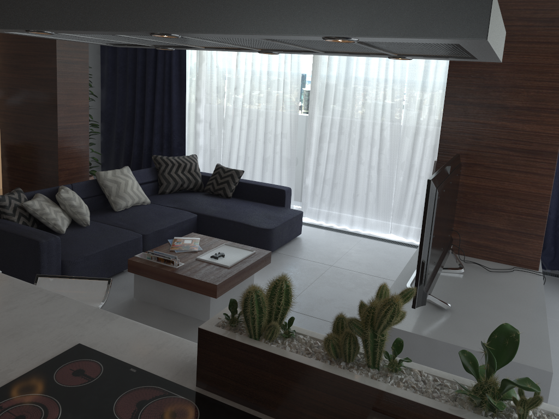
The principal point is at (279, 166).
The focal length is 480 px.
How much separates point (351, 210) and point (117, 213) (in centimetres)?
269

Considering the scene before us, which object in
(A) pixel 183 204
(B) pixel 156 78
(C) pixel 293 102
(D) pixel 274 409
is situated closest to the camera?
(D) pixel 274 409

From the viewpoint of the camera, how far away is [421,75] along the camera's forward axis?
209 inches

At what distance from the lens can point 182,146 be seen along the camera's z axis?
270 inches

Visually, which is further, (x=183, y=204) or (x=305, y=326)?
(x=183, y=204)

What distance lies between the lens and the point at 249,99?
6.29 m

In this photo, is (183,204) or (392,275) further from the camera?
(183,204)

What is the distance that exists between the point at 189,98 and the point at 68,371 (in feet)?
17.9

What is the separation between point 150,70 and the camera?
687 cm

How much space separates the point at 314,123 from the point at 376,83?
0.89 meters

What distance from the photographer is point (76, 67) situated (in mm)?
5684

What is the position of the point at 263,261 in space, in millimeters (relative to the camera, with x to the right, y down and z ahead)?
(-129, 762, 3862)

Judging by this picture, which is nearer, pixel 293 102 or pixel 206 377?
pixel 206 377

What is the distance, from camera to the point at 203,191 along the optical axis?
19.1 ft

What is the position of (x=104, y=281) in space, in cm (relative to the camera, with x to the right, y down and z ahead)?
(-87, 57, 240)

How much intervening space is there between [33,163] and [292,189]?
319 centimetres

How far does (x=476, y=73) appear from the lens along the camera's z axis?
349cm

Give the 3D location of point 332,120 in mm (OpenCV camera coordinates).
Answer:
(639, -555, 5790)

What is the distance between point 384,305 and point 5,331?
55.4 inches

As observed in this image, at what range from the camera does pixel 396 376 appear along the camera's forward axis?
4.31 ft

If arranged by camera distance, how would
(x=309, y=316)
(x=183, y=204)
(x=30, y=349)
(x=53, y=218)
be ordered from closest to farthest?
(x=30, y=349), (x=309, y=316), (x=53, y=218), (x=183, y=204)

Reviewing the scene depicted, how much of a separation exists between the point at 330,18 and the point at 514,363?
2.22 metres

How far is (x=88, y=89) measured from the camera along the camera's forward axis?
588 cm
